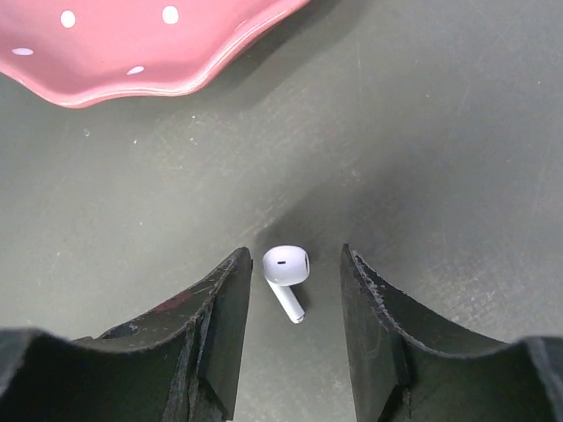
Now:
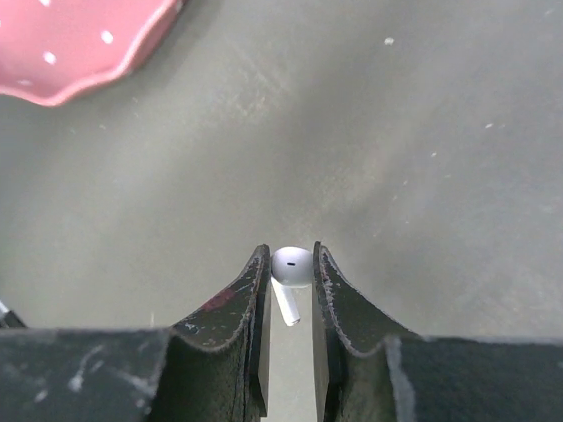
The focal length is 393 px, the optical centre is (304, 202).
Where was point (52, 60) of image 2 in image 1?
[72, 24]
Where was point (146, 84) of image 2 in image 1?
[216, 99]
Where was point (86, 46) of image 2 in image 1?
[133, 18]
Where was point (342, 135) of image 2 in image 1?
[500, 258]
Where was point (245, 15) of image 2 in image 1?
[399, 41]
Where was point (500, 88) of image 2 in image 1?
out of view
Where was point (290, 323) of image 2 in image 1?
moved
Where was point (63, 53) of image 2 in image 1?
[92, 18]
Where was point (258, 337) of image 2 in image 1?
on the gripper
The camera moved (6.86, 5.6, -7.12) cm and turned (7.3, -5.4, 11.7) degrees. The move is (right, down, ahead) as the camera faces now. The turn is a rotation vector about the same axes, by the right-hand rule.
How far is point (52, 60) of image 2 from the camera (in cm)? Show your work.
Same point in image 1: (72, 24)
Lens distortion: small
With the camera's turn undone = (72, 24) rotated by (-7.3, 5.4, -11.7) degrees = (104, 130)
Shift in y = 130 - 60 = 70 px
Pixels from centre = 130 - 202 = -72 px
Depth = (focal length * move down - pixels from centre * move ahead) / shift = (393 * 5.6 - (-72) * (-7.12)) / 70 = (2200.8 - 512.64) / 70 = 1688.16 / 70 = 24.1 cm
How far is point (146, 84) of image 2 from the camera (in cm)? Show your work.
Same point in image 1: (216, 99)
Lens distortion: small
With the camera's turn undone = (216, 99) rotated by (-7.3, 5.4, -11.7) degrees = (242, 167)
Shift in x = 242 - 146 = 96 px
Pixels from centre = 242 - 304 = -62 px
Depth = (focal length * move right - pixels from centre * move ahead) / shift = (393 * 6.86 - (-62) * (-7.12)) / 96 = (2695.98 - 441.44) / 96 = 2254.54 / 96 = 23.5 cm
